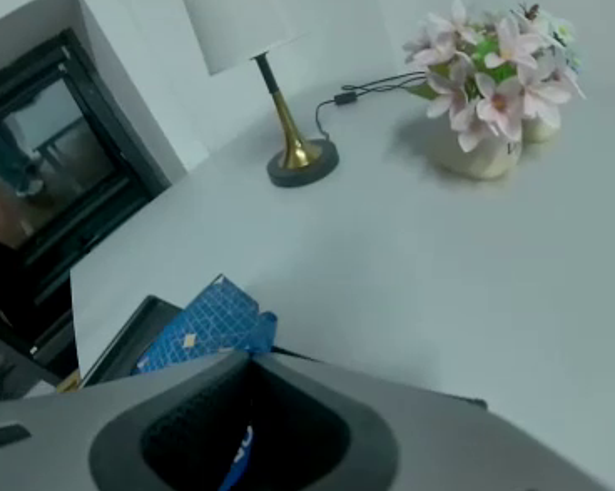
estimated 3D distance, pixel 166,94 to pixel 281,211 (cm): 50.1
viewer distance to the packet at pixel 196,328 (cm): 15.2
estimated depth of pixel 238,166 (cm): 54.7
depth of pixel 256,91 (cm): 73.6
shallower of pixel 194,346 and pixel 179,9: pixel 194,346
depth to pixel 475,176 (cm): 29.5
straight-line distance the packet at pixel 196,328 to pixel 194,346 (cm): 1.3
pixel 281,211 depth (cm): 37.2
